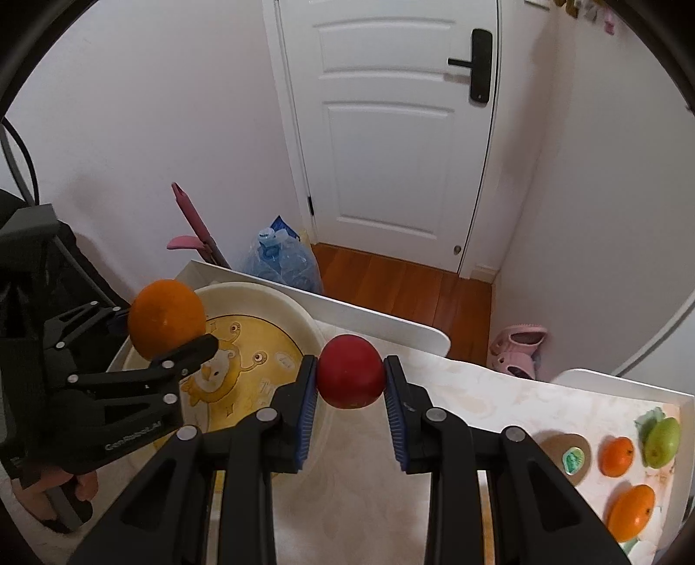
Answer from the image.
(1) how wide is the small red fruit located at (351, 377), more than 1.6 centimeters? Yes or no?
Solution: Yes
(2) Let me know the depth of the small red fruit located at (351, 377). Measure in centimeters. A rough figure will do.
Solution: 10 centimeters
